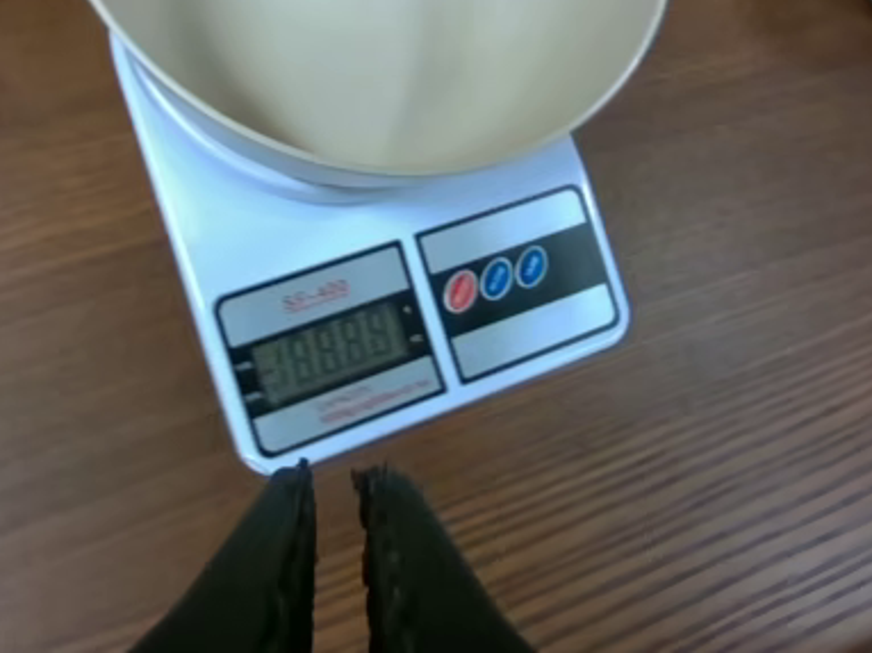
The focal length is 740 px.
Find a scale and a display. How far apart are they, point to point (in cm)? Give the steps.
Scale: pixel (388, 301), depth ~ 25.6 cm
Display: pixel (354, 344), depth ~ 25.3 cm
Offset across the image ~ 1.9 cm
Depth offset = 25.6 - 25.3 = 0.3 cm
Straight-line distance = sqrt(offset across the image**2 + depth offset**2) = sqrt(1.9**2 + 0.3**2) = 1.9 cm
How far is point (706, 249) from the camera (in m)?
0.308
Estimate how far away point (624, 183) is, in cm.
30.6
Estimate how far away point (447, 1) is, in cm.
26.0
